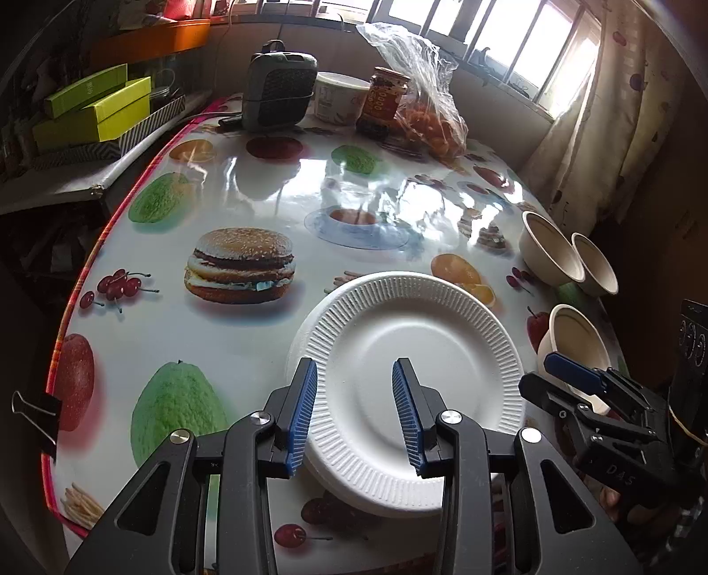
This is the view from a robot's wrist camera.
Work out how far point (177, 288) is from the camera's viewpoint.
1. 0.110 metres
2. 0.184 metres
2

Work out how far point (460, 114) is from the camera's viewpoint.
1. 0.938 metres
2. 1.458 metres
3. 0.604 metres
3

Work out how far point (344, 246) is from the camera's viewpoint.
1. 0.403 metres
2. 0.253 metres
2

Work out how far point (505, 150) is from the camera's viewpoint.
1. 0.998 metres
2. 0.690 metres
2

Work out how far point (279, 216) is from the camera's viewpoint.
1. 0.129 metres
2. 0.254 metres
2

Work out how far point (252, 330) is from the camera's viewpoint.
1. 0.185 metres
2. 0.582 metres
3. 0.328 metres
1

